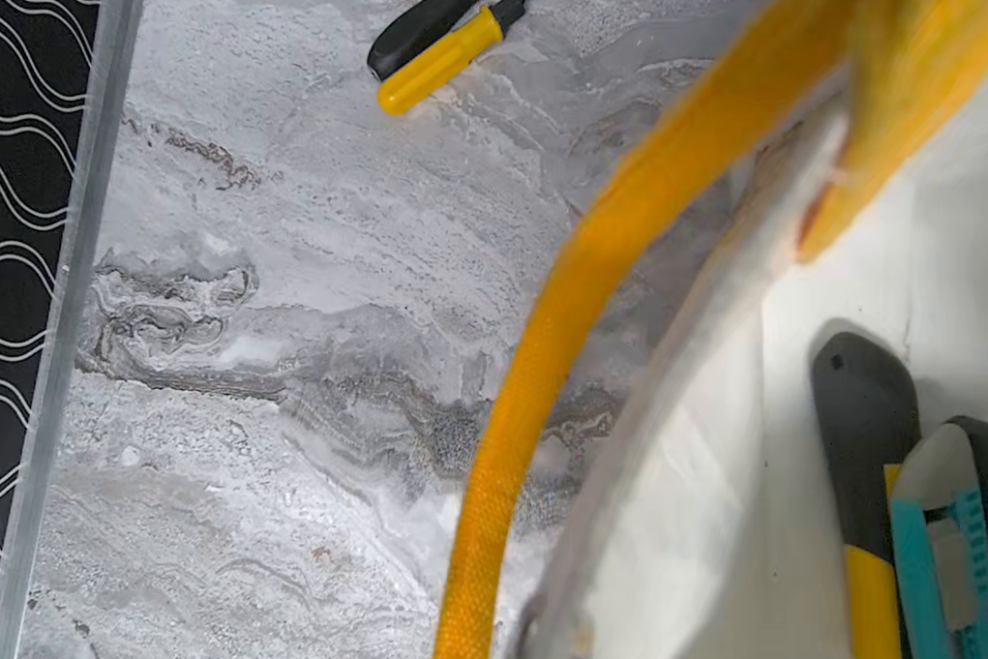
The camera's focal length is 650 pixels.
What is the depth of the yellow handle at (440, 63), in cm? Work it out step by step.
Physical size: about 7.4 cm
Edge pixels: (381, 107), (497, 21)
Apparent size = sqrt((497 - 381)^2 + (107 - 21)^2) = 144 px
Depth = focal length * physical size / apparent size = 650 * 7.4 / 144 = 33.4 cm
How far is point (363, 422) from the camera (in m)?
0.327
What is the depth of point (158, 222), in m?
0.386
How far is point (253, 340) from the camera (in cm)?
35.2
